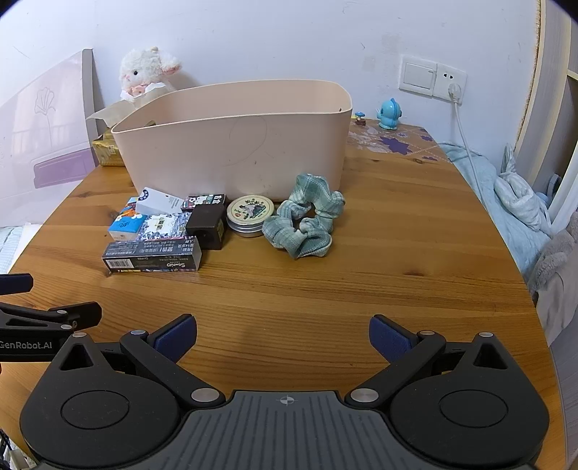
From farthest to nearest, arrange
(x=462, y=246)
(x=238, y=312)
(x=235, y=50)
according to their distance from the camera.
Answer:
1. (x=235, y=50)
2. (x=462, y=246)
3. (x=238, y=312)

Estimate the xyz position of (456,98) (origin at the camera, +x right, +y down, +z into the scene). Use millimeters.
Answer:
(388, -359, 455)

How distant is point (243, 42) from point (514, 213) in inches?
27.17

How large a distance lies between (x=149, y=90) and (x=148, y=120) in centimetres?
17.3

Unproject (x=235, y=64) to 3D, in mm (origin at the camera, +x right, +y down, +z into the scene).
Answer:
(-119, -430, 493)

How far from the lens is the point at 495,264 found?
0.814 feet

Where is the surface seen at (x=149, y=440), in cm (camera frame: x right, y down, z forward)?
(-2.7, 3.6, 3.8)

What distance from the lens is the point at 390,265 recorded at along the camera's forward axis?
0.25 metres

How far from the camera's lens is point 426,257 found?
25.9 cm

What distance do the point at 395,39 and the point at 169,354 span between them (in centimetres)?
65.8

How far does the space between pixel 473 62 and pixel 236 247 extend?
675 mm

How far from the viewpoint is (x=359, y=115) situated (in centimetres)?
51.1

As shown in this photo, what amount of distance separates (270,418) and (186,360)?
0.552ft

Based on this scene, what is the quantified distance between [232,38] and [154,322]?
23.02 inches

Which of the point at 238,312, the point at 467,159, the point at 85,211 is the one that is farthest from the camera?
the point at 467,159

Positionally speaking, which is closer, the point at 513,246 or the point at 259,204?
the point at 259,204

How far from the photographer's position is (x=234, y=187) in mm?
298

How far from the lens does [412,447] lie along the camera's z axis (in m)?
0.04

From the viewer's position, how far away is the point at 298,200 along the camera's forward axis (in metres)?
0.27

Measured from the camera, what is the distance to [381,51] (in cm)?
43.9

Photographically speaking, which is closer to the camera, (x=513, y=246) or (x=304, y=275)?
(x=304, y=275)

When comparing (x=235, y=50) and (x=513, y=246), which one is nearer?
(x=513, y=246)

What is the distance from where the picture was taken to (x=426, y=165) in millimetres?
403
